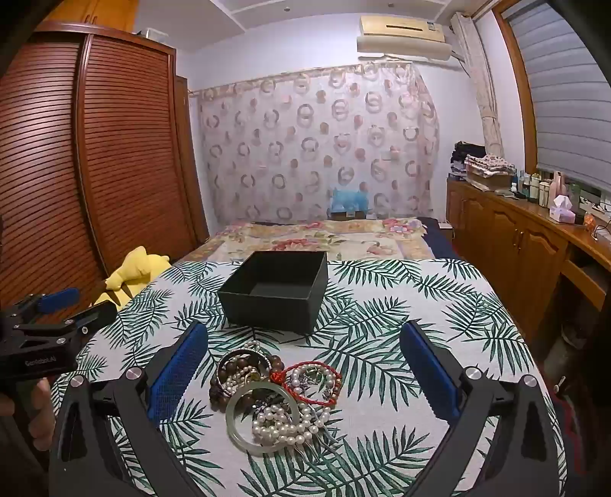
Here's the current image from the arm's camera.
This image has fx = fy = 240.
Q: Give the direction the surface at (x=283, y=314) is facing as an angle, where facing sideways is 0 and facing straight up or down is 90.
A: about 0 degrees
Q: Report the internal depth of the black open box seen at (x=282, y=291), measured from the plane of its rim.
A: about 2.1 inches
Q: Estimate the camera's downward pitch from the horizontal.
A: about 24 degrees
